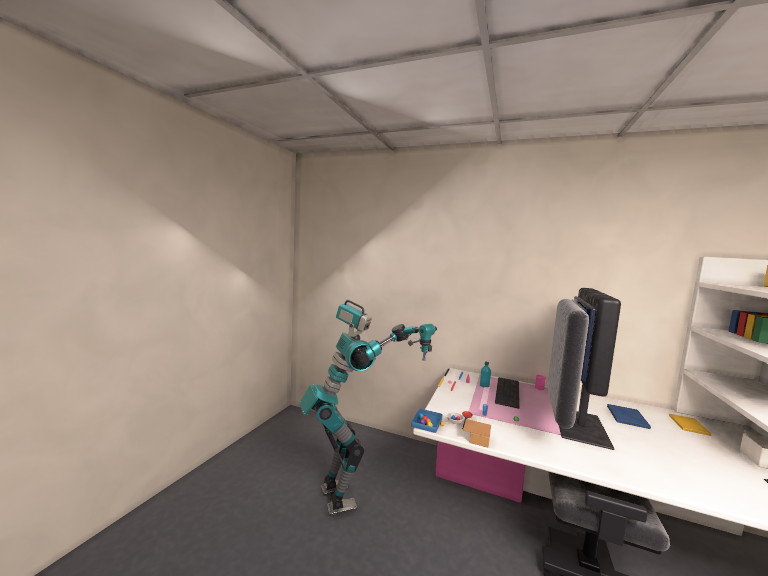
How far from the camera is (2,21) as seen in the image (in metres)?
1.403

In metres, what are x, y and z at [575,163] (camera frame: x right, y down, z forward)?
(1.412, -0.918, 2.394)

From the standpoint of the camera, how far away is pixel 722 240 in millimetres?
2129

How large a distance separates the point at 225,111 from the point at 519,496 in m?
3.475

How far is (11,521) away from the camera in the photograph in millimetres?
1585

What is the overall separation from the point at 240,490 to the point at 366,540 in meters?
0.990

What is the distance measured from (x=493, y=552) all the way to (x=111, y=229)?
116.00 inches

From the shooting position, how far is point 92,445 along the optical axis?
1873 mm

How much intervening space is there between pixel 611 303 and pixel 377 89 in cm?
170.3

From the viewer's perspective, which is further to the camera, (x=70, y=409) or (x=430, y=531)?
(x=430, y=531)

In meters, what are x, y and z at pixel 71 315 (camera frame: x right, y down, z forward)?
(-1.660, 0.146, 1.724)

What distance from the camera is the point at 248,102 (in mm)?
2122

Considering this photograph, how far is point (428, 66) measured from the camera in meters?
1.587

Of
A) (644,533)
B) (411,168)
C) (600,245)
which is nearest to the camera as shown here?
(644,533)

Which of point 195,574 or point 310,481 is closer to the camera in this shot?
point 195,574

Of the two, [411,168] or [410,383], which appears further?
[410,383]

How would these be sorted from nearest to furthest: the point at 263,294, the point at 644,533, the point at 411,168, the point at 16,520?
the point at 644,533 → the point at 16,520 → the point at 411,168 → the point at 263,294

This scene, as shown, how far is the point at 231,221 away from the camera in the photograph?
262.4cm

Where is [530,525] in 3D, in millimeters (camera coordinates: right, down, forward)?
(982, 1592, 2175)

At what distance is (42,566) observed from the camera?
5.625 ft

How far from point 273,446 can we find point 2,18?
9.911 ft

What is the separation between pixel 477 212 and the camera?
2.682 metres

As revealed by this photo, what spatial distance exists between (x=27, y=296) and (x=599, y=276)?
3.418m
